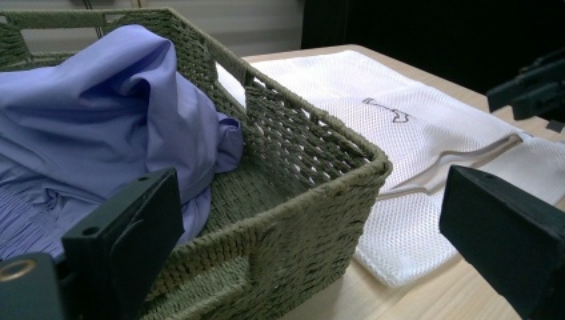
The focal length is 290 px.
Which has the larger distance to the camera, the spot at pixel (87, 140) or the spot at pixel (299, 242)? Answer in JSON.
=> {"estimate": "spot at pixel (87, 140)"}
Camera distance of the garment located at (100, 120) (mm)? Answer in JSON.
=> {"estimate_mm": 192}
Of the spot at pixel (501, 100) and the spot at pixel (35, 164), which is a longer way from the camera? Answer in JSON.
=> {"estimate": "spot at pixel (501, 100)"}
